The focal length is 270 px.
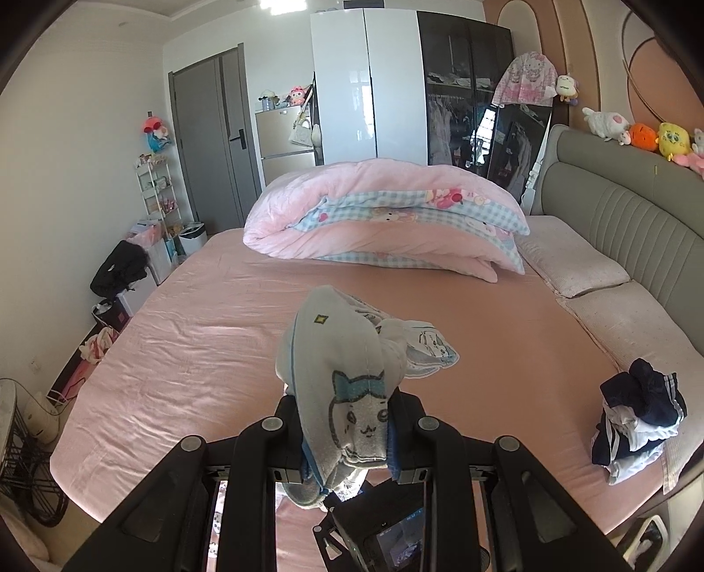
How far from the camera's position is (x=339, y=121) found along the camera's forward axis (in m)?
1.654

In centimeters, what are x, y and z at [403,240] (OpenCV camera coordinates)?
(15.9, -18.2, 76.3)

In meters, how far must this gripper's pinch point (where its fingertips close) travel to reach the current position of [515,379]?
0.510

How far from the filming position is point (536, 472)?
49mm

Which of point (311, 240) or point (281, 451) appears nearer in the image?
point (281, 451)

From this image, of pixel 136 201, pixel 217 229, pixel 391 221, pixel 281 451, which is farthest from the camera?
pixel 217 229

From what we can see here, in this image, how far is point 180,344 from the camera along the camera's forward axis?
2.081 feet

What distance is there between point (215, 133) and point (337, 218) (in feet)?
7.558

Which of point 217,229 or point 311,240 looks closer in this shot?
point 311,240

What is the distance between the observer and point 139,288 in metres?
1.604

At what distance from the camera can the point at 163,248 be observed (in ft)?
6.268

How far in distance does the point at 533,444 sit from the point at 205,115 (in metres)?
3.202

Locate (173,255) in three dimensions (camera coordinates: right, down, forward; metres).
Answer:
(-1.601, -0.419, 2.038)

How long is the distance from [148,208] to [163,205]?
0.177 meters

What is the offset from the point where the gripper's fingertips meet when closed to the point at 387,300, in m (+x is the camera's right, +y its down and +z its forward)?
(0.105, -0.038, 0.611)

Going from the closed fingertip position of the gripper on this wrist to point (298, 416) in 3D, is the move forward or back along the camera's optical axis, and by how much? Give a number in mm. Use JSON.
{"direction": "back", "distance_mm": 49}

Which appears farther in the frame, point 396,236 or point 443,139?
point 443,139

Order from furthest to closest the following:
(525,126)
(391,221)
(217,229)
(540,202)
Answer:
(217,229) → (525,126) → (540,202) → (391,221)

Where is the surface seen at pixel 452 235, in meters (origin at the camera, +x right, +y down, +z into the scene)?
(0.299, -0.194, 0.728)

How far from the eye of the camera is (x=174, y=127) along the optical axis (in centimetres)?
197.7

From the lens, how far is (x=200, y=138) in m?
2.078

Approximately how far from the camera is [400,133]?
1.666 meters

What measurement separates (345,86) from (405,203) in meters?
1.480

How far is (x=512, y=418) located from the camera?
404mm

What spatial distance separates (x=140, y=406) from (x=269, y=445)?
648mm

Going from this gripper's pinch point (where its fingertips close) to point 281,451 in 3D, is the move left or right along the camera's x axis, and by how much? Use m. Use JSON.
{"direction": "left", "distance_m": 0.020}

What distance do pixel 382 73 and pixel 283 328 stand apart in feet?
6.235
